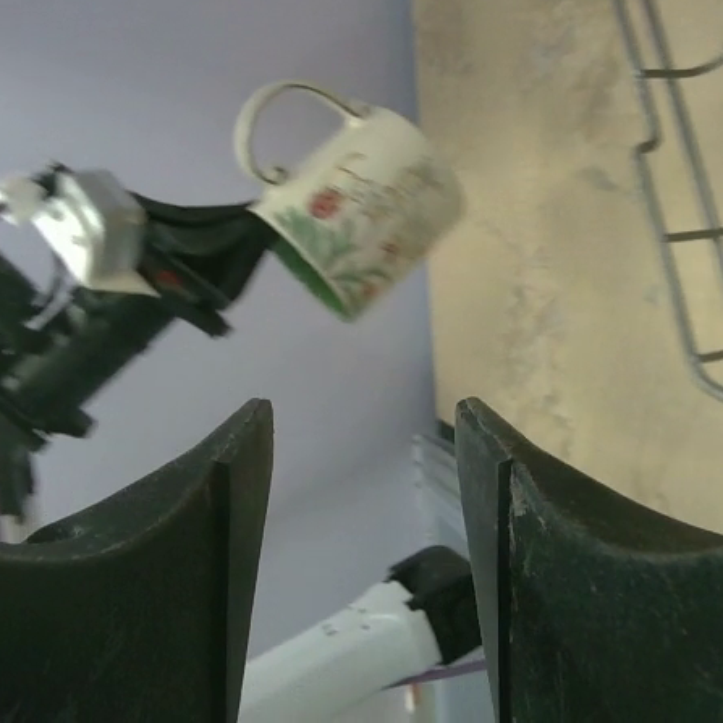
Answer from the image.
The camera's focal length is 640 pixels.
Q: What forward advance puts the fingertips level with the cream mug at (358, 215) in millimetres? Leave out the unit.
A: 225
